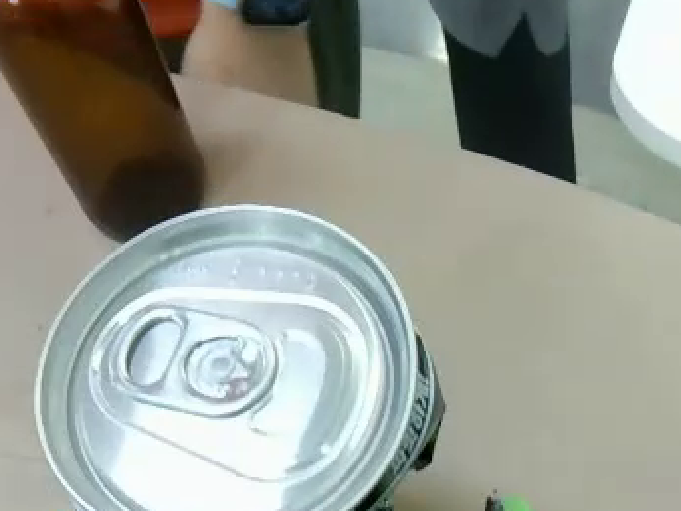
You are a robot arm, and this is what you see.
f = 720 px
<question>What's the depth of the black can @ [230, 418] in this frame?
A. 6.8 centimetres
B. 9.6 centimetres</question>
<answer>B</answer>
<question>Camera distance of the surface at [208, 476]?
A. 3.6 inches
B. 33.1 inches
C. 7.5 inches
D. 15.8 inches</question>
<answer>A</answer>
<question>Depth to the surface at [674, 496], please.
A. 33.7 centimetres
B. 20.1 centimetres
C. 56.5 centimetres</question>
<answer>B</answer>
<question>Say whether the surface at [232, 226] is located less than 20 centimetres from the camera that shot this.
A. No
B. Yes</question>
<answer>B</answer>
